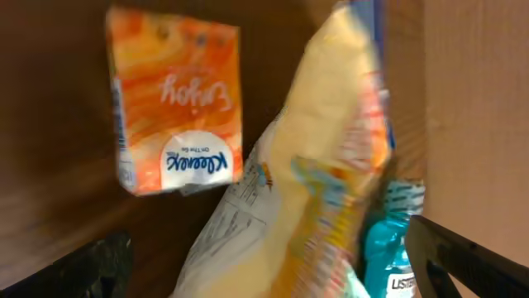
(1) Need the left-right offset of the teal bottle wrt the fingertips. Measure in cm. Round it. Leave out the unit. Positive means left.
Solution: -11
